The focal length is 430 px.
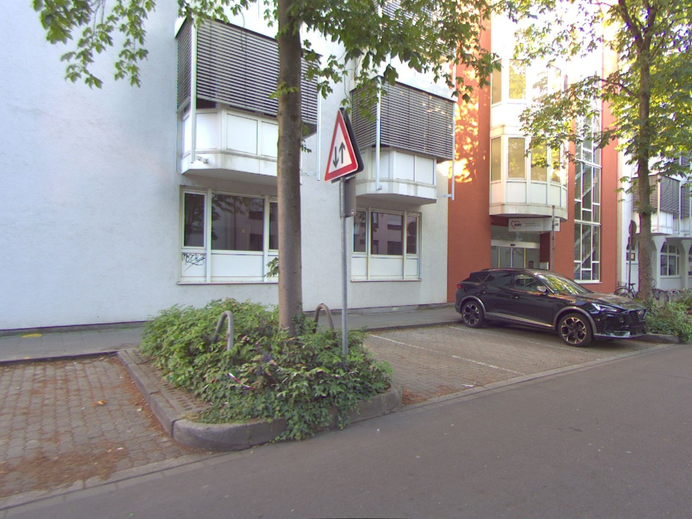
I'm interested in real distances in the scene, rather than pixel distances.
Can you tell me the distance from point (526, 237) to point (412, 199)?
349 inches

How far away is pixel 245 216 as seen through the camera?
14321mm

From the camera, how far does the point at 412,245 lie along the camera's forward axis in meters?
13.9

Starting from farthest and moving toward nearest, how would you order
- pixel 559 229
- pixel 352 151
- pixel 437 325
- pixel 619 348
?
pixel 559 229 > pixel 437 325 > pixel 619 348 > pixel 352 151

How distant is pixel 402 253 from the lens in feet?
44.3

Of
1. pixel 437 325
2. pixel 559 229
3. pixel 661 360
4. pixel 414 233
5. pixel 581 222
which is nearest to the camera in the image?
pixel 661 360

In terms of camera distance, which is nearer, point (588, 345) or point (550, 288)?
point (588, 345)

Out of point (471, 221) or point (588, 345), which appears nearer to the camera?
point (588, 345)

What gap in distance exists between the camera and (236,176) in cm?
1021

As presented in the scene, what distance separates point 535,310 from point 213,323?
7232 mm

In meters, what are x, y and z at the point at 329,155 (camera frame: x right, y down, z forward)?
(-0.18, -1.14, 4.89)

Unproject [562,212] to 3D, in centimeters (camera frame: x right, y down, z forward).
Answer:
(873, -185, 1690)

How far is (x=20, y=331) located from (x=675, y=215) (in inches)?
1221

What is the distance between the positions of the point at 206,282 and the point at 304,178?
363cm

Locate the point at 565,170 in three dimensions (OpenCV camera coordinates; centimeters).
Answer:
(1019, -400, 1946)

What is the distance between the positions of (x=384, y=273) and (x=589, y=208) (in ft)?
45.6

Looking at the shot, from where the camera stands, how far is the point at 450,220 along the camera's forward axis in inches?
593

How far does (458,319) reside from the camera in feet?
37.4

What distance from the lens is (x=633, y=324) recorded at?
8.33 meters

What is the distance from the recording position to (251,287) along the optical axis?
10.6 metres

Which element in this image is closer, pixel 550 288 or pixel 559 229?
pixel 550 288

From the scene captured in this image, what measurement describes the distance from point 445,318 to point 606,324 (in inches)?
151

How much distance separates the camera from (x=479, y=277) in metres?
10.9
